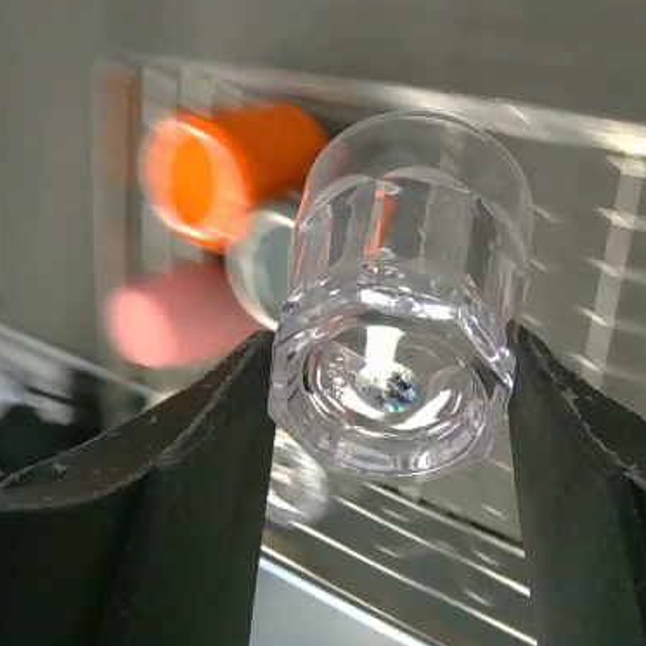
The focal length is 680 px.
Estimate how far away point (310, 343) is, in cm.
12.6
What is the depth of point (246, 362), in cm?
11.7
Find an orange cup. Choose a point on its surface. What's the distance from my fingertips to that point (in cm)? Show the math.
Where the fingertips would meet: pixel (395, 344), depth ≈ 14.9 cm
Orange cup: pixel (213, 167), depth ≈ 41.1 cm
Ahead = object depth − fingertip depth = 41.1 − 14.9 = 26.2 cm
Right of the fingertips ≈ -11.6 cm
Down from the fingertips ≈ -7.1 cm
Total distance = √(ahead² + right² + down²) = √(26.2² + (-11.6)² + (-7.1)²) = 29.5 cm
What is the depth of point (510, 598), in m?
0.492
